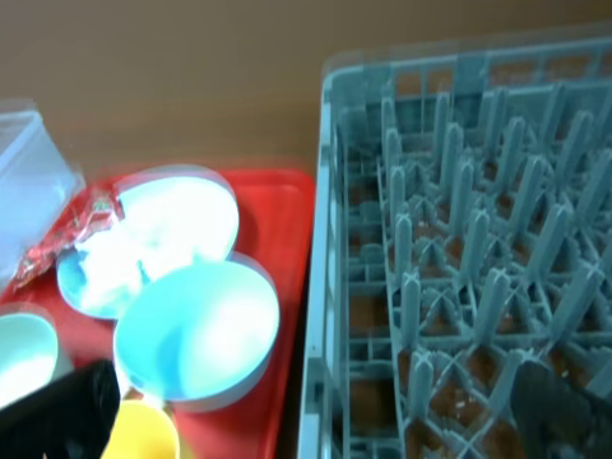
Prompt: Quick one: depth of pixel (97, 176)?
Response: Approximately 550mm.

Prompt: Where in the image do you see a blue bowl, and how far from the camera (in mm)? Answer not visible if you can't see it.
Response: (198, 333), 349mm

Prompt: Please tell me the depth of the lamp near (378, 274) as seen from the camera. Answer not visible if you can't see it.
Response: not visible

